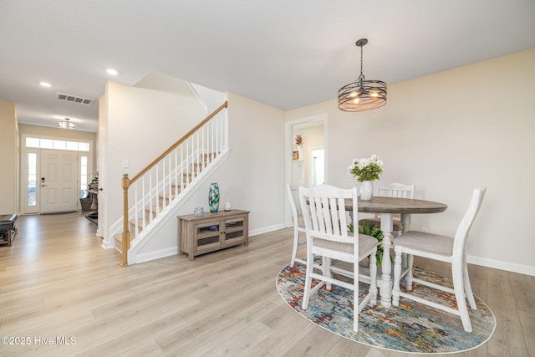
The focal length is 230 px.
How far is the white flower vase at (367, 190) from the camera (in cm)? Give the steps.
Endpoints: (366, 180), (366, 200)
Actual size ≈ 20.9 cm
Apparent size = 200 - 180 = 20 px
Distance from the camera = focal length * actual size / apparent size = 230 * 20.9 / 20 = 240.3 cm
